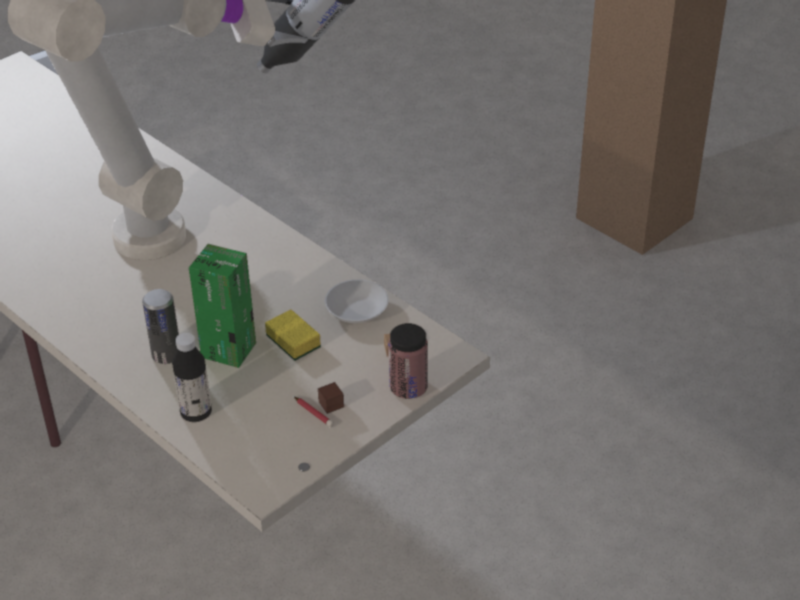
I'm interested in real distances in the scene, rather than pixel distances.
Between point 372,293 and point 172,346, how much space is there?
384 millimetres

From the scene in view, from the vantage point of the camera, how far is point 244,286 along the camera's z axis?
239.2cm

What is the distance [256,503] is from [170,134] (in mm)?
2668

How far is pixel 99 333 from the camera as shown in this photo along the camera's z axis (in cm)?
252.8

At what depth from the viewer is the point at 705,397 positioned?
3.718 meters

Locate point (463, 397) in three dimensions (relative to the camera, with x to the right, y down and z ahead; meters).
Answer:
(0.168, 0.258, 3.729)

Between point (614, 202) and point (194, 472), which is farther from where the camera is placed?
point (614, 202)

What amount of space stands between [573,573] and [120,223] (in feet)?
4.429

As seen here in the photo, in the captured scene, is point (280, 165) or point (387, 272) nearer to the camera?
point (387, 272)

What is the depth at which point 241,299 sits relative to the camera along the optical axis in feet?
7.851

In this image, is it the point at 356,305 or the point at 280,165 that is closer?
the point at 356,305

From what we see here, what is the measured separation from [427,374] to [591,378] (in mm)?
1475

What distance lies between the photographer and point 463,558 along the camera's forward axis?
3.321 meters

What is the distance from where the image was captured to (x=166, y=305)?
7.816ft

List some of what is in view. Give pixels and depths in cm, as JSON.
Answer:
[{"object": "can", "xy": [161, 325], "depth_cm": 240.1}, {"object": "box", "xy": [223, 304], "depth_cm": 236.6}]

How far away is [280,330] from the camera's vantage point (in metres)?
2.480

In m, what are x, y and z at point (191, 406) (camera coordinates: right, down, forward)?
(-0.344, 0.176, 2.332)

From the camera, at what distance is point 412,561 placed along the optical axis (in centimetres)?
331.6
